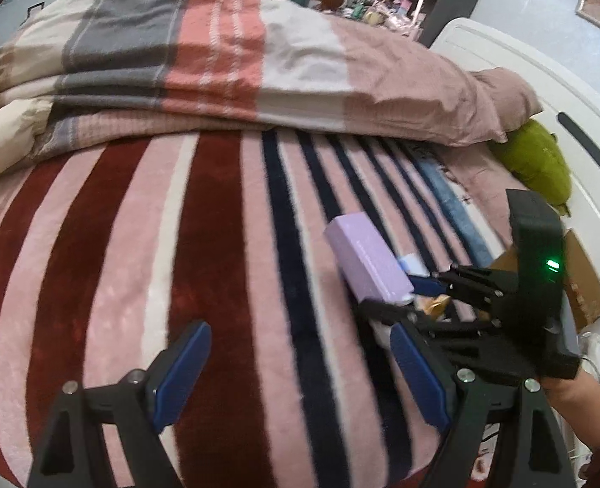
Operator: I'd like the distance from the camera to point 312,100. Reply in plain English.
Robot: The camera's distance to point 312,100 comes out to 405 millimeters.
Operator: depth of the soft striped blanket seen at 111,240
Reply in plain English.
Robot: The camera sees the soft striped blanket seen at 111,240 at a depth of 220 millimeters.
Operator: Need to know how much deeper point 286,99 is than point 150,79. Reply in plain English.
Robot: Relative to point 150,79, point 286,99 is further back by 105 millimeters.
